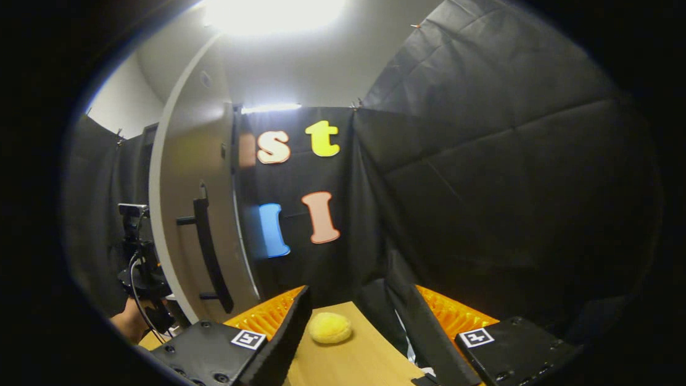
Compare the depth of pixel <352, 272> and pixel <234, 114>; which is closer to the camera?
pixel <234, 114>
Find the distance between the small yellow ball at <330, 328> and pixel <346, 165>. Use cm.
91.8 cm
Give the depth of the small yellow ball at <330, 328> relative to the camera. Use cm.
51.5 cm
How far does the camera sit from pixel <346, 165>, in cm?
112.2 cm
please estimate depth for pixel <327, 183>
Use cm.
106.8 cm
